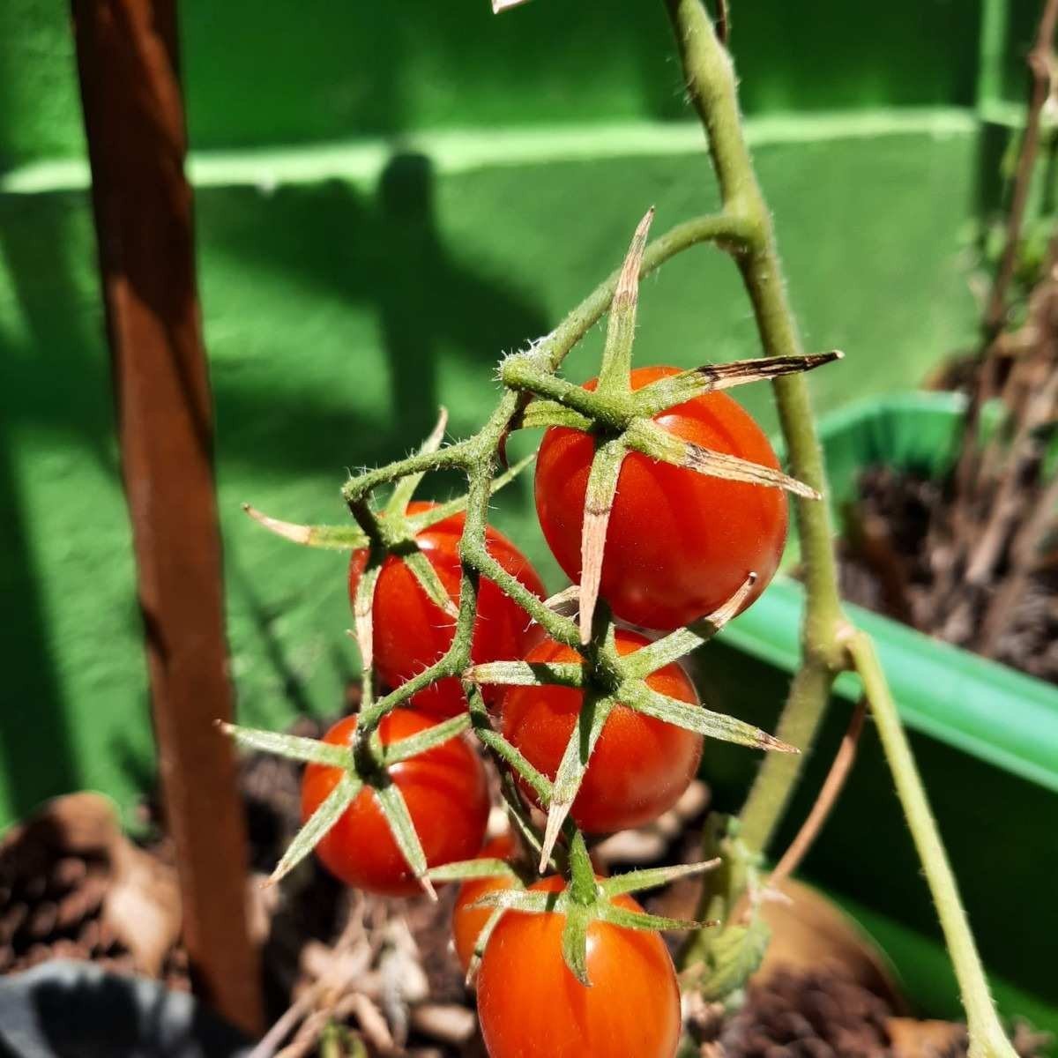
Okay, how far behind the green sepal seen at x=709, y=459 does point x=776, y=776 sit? 8 centimetres
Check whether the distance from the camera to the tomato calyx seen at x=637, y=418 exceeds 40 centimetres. no
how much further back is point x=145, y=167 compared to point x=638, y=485 7 centimetres
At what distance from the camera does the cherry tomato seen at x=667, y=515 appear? 17 centimetres
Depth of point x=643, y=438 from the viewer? 16 centimetres
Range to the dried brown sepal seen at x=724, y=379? 16 centimetres
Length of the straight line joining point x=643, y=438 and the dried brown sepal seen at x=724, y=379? 1 centimetre
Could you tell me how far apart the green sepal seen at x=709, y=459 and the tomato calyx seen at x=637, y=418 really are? 1 centimetre
